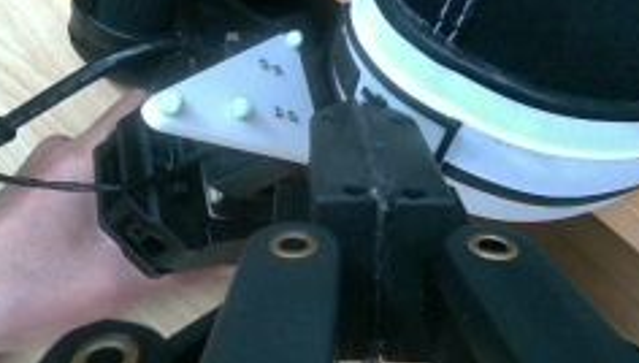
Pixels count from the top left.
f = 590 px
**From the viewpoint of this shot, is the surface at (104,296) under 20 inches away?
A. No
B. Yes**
B

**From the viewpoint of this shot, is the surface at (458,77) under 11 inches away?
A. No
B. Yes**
B

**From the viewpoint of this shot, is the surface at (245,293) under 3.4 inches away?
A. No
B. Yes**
B

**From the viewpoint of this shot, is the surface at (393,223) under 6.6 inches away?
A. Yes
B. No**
A

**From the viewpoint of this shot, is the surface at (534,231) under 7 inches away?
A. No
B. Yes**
A

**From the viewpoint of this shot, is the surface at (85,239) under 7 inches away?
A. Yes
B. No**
B

